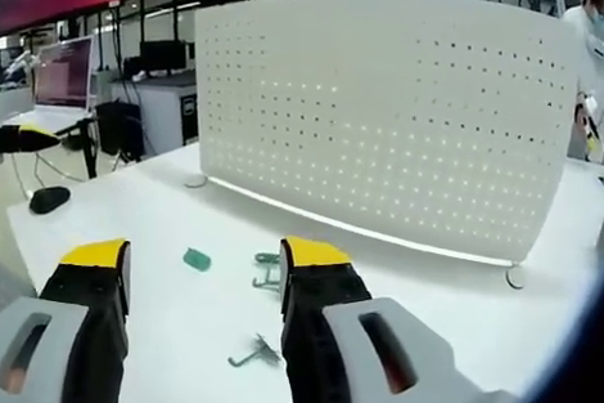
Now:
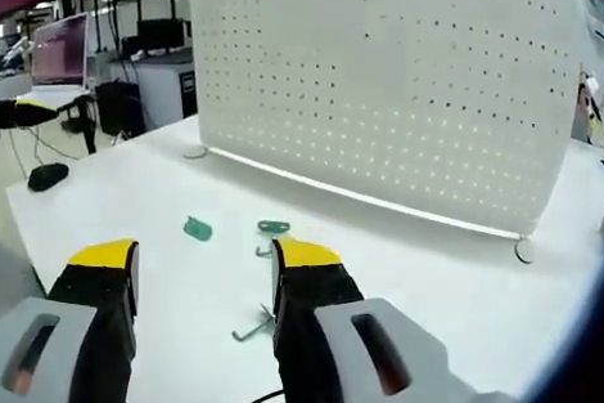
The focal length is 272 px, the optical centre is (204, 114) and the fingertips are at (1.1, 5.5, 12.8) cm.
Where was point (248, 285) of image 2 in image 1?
[245, 314]
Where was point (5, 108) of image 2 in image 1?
[9, 133]
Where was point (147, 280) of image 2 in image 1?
[145, 305]
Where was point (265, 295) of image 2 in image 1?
[261, 324]
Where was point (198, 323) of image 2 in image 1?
[196, 349]
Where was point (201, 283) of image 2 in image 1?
[199, 312]
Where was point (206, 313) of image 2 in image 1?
[204, 339]
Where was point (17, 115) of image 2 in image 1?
[20, 140]
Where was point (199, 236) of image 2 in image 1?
[199, 266]
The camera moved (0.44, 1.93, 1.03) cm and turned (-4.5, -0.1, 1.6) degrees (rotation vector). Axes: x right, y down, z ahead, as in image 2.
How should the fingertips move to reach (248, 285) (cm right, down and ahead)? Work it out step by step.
Match in image 1: (245, 314)
Lens distortion: too large to triangulate
Depth by eye ≈ 25.8 cm
Right of the camera ≈ 4.9 cm
Down from the camera ≈ 19.0 cm
From the fingertips = (right, down, depth) - fingertips = (4.9, 19.0, 25.8) - (1.1, 5.5, 12.8) = (3.8, 13.5, 13.0) cm
Is that point where the fingertips would close? no
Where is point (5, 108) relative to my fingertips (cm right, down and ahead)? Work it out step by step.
Match in image 1: (9, 133)
Lens distortion: too large to triangulate
Depth by eye ≈ 21.8 cm
Right of the camera ≈ -19.8 cm
Down from the camera ≈ -0.6 cm
From the fingertips = (right, down, depth) - fingertips = (-19.8, -0.6, 21.8) - (1.1, 5.5, 12.8) = (-20.9, -6.1, 9.0) cm
Is that point where the fingertips would close? no
